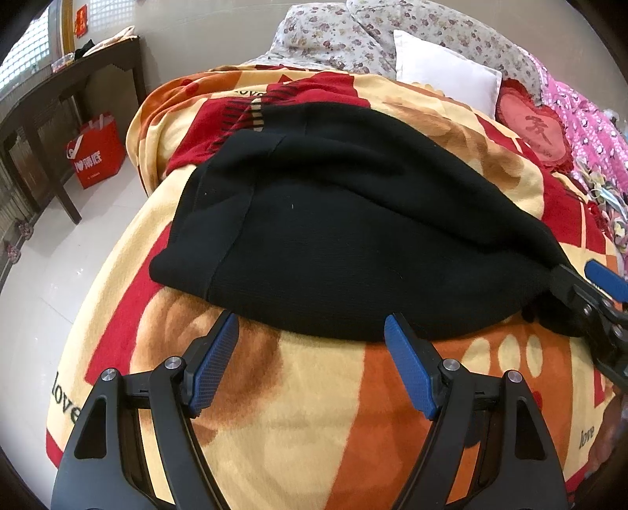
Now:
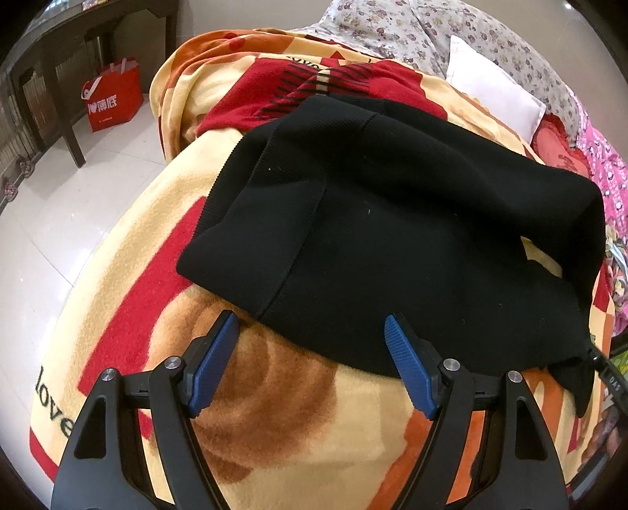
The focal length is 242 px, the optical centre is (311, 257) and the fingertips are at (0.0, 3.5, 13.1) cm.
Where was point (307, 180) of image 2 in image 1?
[236, 196]
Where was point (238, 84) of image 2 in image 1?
[191, 126]
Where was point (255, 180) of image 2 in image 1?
[197, 204]
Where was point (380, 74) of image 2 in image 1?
[306, 88]
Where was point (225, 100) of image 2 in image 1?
[184, 142]
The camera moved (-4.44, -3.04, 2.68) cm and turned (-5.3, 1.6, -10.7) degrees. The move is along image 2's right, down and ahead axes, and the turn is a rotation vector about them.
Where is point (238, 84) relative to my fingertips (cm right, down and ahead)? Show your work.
Match in image 1: (191, 126)
Lens distortion: too large to triangulate
Depth ~ 19.5 cm
Right of the camera ~ -7.5 cm
Down from the camera ~ -17.8 cm
From the fingertips = (right, down, depth) - fingertips = (-7.5, -17.8, 19.5) - (0.0, 3.5, 13.1) = (-7.5, -21.3, 6.4) cm
Would closing now pinch that exact spot? no
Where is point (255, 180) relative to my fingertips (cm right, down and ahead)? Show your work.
Match in image 1: (197, 204)
Lens distortion: too large to triangulate
Depth ~ 14.0 cm
Right of the camera ~ -3.4 cm
Down from the camera ~ -4.7 cm
From the fingertips = (right, down, depth) - fingertips = (-3.4, -4.7, 14.0) - (0.0, 3.5, 13.1) = (-3.4, -8.2, 0.9) cm
Would closing now pinch that exact spot? no
